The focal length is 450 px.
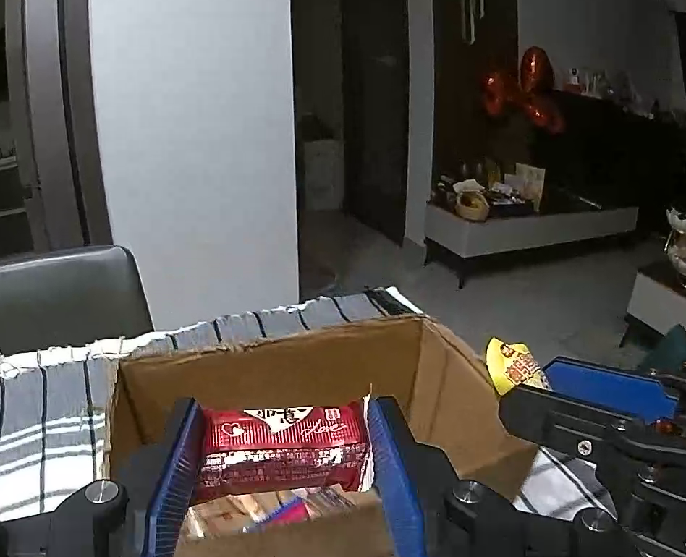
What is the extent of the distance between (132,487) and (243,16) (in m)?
1.33

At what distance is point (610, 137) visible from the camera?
2786 mm

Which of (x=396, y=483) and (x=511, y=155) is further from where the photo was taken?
(x=511, y=155)

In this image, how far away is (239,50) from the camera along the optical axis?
1147 mm

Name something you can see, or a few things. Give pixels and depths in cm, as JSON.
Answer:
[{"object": "open cardboard box", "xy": [442, 383], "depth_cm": 32.2}, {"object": "checked tablecloth", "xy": [15, 419], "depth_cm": 38.5}]

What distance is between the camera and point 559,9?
2.39m

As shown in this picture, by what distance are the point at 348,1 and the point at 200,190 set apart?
8.239 feet

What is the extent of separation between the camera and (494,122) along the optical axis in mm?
2471

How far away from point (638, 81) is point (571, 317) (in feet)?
8.17

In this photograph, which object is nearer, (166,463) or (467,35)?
(166,463)

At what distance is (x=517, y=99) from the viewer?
7.690 feet

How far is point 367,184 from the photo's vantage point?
3281mm

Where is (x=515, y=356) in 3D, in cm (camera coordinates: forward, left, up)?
(15.9, -6.6, -2.9)

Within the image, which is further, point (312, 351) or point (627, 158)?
point (627, 158)

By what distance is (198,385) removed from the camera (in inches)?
11.30

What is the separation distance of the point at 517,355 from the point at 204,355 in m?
0.20

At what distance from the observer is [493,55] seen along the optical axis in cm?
229.4

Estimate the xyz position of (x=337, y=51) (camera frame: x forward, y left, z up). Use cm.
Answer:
(329.2, -0.3, 184.2)
